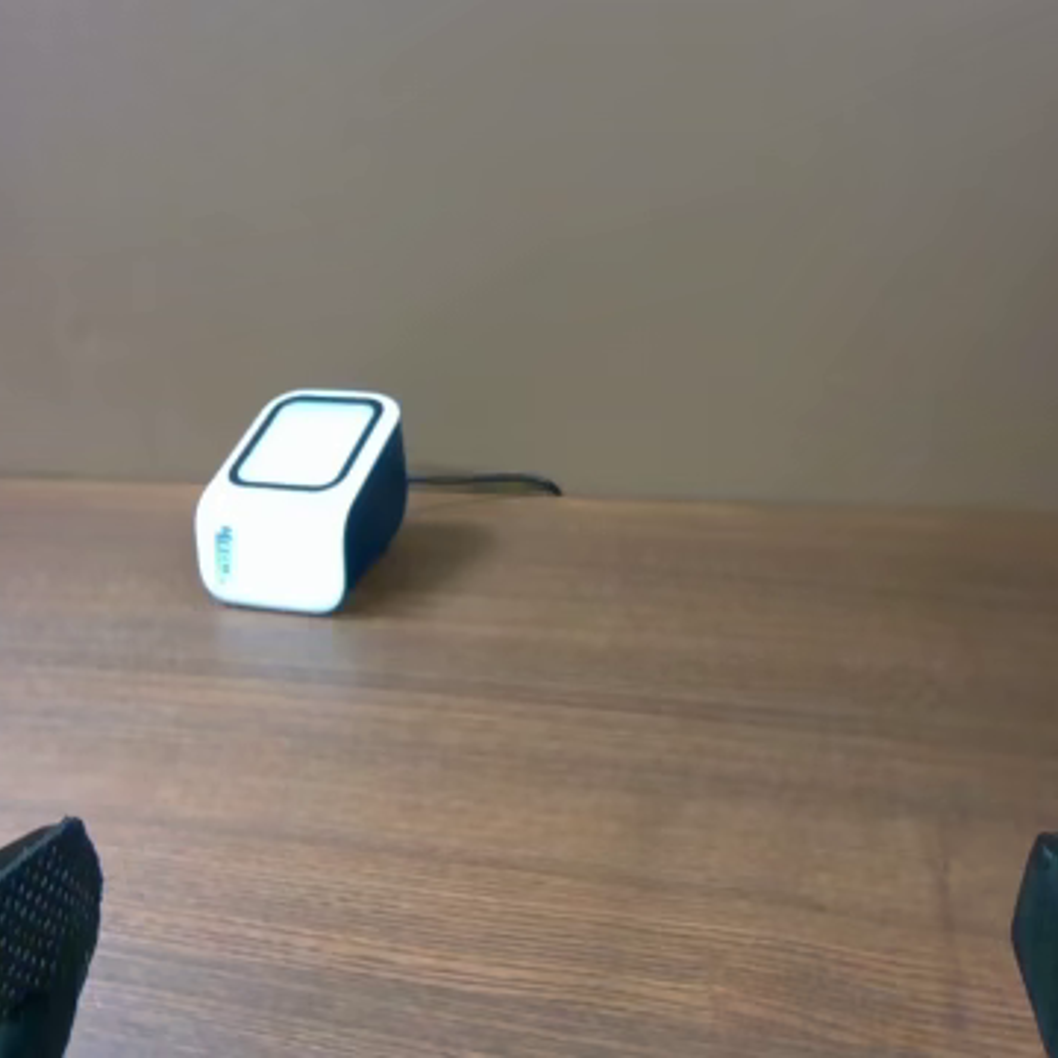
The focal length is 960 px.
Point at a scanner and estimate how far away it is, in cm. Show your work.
Pixel: (301, 504)
Endpoints: (201, 502), (407, 502)
Span in pixels = 407 − 201 = 206 px
Physical span ≈ 11.4 cm
Distance = focal length × physical span ÷ span in pixels = 960 × 11.4 ÷ 206 = 53.1 cm
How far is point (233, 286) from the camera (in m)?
0.62
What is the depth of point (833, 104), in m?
0.51
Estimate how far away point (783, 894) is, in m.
0.33
